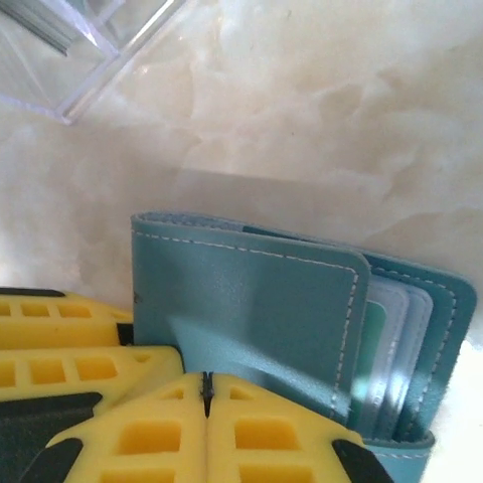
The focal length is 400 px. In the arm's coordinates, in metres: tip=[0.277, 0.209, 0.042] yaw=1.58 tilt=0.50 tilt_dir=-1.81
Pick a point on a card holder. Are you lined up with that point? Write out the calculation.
Card holder: at (261, 304)
Where the gripper would land: (233, 363)
Gap right in the picture ≈ 0.007 m
Gap up in the picture ≈ 0.020 m
Picture right, in the arm's axes = (cos(yaw), sin(yaw)) = (cos(1.58), sin(1.58)) = (-0.009, 1.000)
Picture up, in the arm's axes = (-sin(yaw), cos(yaw)) = (-1.000, -0.009)
Move = gap right × picture right + gap up × picture up = 0.007 × (-0.009, 1.000) + 0.020 × (-1.000, -0.009) = (-0.020, 0.007) m
New position = tip + move = (0.277, 0.209) + (-0.020, 0.007) = (0.257, 0.216) m
Distance to move = √((-0.020)² + 0.007²) = 0.021 m
Lined up (within 0.02 m)? 0.021 ≥ 0.02, so no
